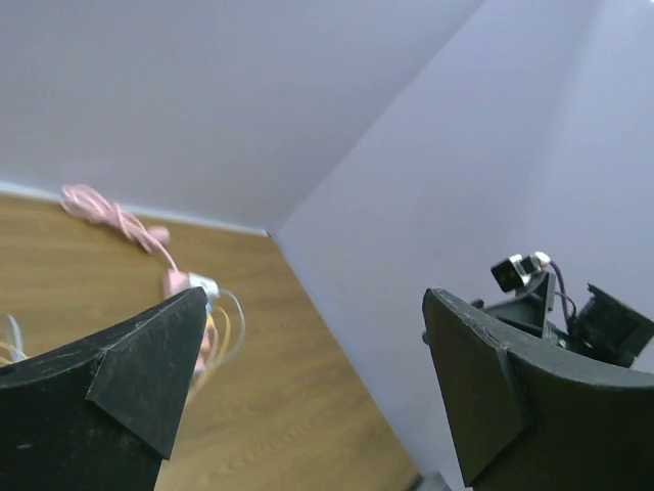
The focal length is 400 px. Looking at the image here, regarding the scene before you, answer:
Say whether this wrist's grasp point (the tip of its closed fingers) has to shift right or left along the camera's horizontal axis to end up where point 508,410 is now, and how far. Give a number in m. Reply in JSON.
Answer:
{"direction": "right", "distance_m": 0.043}

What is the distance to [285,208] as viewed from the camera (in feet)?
3.681

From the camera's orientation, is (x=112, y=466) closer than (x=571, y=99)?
Yes

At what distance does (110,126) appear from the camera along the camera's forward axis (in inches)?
26.03

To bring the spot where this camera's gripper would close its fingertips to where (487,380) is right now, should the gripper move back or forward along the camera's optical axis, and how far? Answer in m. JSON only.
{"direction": "back", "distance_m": 0.055}

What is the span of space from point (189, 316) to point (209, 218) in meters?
0.884

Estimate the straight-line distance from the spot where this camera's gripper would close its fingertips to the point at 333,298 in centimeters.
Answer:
92.4

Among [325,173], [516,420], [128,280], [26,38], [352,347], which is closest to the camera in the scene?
[516,420]

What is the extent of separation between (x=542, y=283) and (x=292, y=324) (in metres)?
0.585

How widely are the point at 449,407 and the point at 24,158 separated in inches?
29.36

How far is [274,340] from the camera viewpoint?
83.7 cm

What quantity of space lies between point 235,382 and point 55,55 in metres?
0.552

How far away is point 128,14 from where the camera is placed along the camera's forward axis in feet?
1.788

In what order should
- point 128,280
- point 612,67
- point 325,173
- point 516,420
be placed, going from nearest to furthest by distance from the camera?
1. point 516,420
2. point 128,280
3. point 612,67
4. point 325,173

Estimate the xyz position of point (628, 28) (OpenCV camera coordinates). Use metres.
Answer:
(0.575, -0.428, 0.762)

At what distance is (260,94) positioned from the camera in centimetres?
77.3

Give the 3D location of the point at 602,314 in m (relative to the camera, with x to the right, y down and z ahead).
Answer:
(0.316, 0.073, 0.458)

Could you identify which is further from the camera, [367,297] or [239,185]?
[367,297]

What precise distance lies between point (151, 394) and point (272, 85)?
76.0 cm

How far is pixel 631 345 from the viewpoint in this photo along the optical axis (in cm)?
44.3

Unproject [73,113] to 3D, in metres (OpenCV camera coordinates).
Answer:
(-0.396, -0.213, 0.610)

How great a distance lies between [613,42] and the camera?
2.534 feet

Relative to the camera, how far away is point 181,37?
606mm

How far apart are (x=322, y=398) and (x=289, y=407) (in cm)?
10.3

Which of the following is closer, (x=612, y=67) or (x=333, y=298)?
(x=612, y=67)

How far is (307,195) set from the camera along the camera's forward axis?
1129mm

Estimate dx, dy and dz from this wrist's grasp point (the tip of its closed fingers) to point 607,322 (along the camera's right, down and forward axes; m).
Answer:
(0.325, 0.066, 0.305)
